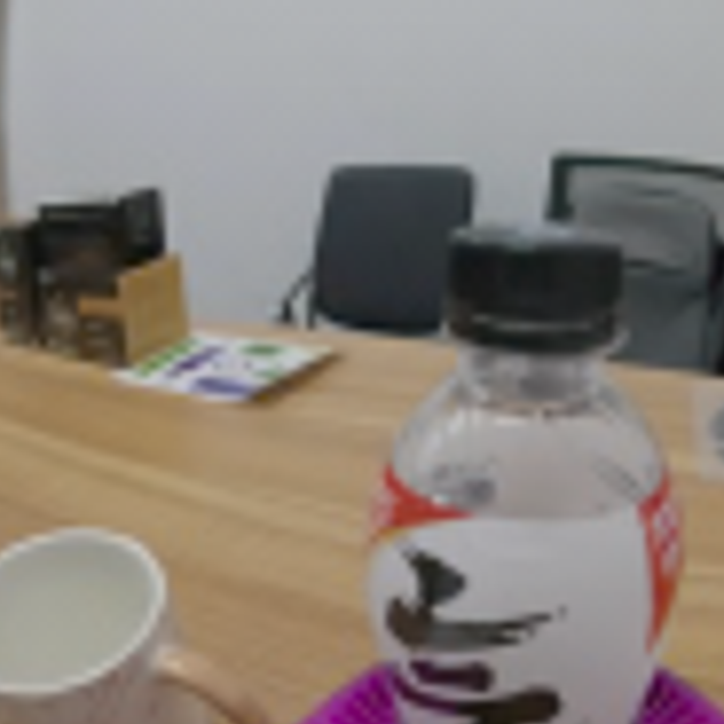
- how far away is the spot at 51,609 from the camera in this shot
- Roughly 25.1 centimetres from the viewpoint.
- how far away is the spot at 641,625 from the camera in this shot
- Roughly 9.5 centimetres from the viewpoint.
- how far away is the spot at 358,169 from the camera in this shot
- Roughly 160.8 centimetres from the viewpoint.
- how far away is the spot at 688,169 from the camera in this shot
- Roughly 119.6 centimetres from the viewpoint.
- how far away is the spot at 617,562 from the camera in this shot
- Roughly 9.1 centimetres from the viewpoint.
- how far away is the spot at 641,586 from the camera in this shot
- Roughly 9.3 centimetres from the viewpoint.
